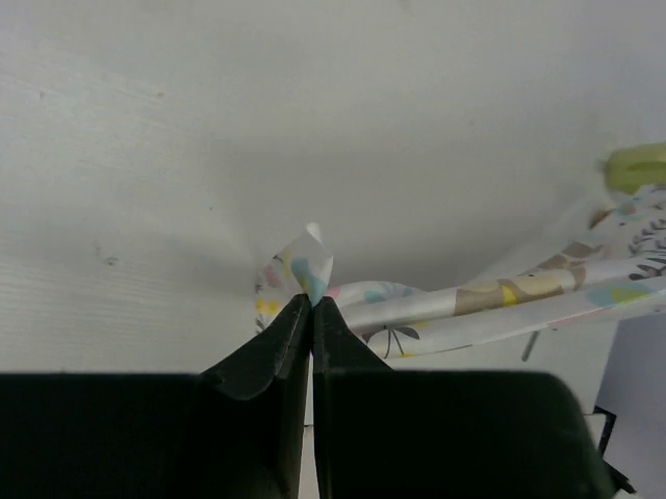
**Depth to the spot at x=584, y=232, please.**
Roughly 24.5 in

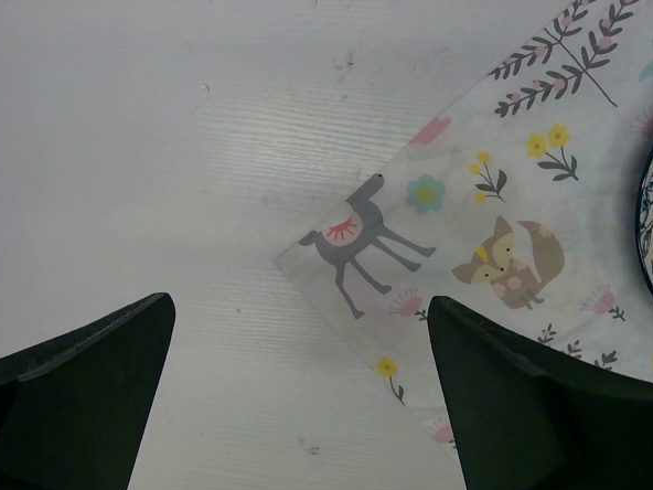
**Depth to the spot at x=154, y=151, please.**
Roughly 11.5 in

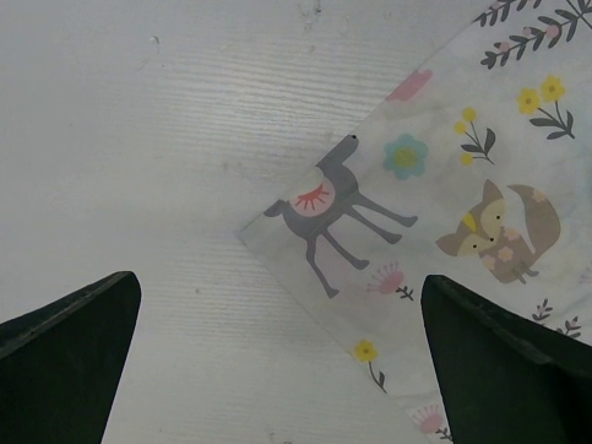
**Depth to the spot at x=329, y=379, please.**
Roughly 12.0 in

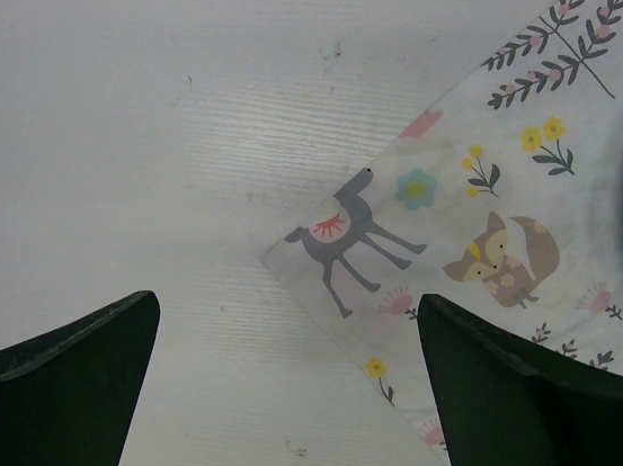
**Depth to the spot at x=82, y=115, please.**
Roughly 11.4 in

